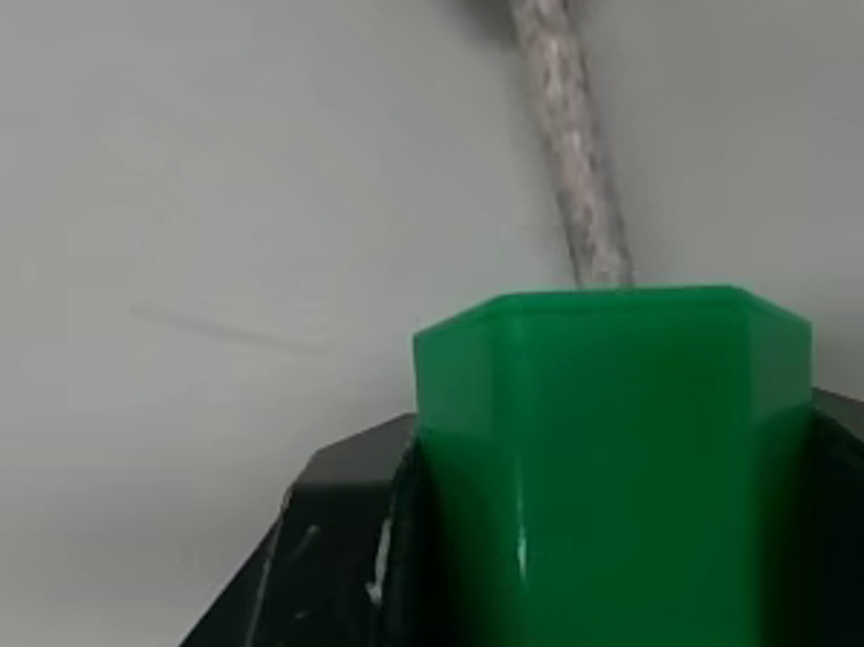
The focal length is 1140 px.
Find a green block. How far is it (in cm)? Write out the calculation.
Location: (611, 437)
Edge pixels: (434, 499), (798, 499)
Size in pixels = 798 - 434 = 364 px
Real size ≈ 2.7 cm
Depth = focal length · real size / size in pixels = 1140 · 2.7 / 364 = 8.5 cm
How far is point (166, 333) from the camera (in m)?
0.104
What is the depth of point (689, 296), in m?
0.077
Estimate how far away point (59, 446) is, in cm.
10.2
